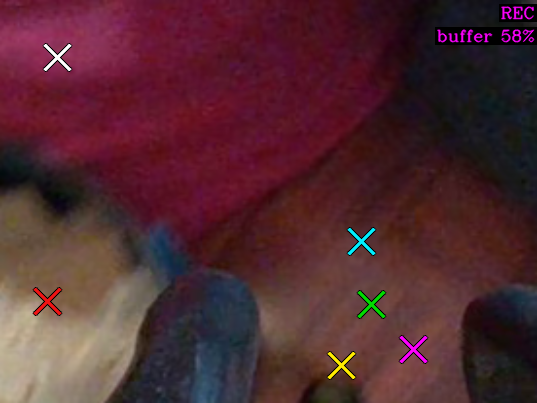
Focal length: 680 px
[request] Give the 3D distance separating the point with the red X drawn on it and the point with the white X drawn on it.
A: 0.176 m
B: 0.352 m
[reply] A
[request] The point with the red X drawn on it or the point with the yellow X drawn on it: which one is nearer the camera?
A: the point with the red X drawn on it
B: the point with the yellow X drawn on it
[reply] A
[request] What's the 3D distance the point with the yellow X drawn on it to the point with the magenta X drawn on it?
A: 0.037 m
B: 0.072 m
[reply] B
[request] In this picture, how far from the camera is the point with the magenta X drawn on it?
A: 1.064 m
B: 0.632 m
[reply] B
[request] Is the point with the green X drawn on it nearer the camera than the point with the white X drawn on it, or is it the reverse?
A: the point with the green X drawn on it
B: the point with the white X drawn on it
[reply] B
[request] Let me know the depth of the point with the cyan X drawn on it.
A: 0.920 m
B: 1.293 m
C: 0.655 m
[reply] C
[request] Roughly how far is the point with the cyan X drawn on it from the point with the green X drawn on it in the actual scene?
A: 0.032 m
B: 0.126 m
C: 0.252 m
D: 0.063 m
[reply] D
